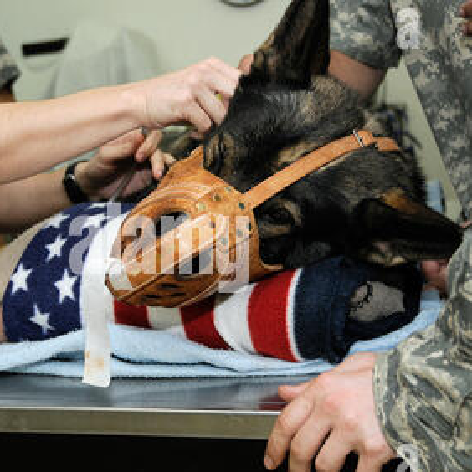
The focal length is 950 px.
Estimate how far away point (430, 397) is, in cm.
89.9
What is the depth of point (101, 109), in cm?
112.6
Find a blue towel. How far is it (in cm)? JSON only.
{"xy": [144, 357], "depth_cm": 119.7}
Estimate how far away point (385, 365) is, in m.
0.953
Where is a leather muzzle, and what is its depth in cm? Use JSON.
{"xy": [205, 231], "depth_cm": 108.6}
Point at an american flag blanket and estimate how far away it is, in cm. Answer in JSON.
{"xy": [221, 317], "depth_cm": 118.1}
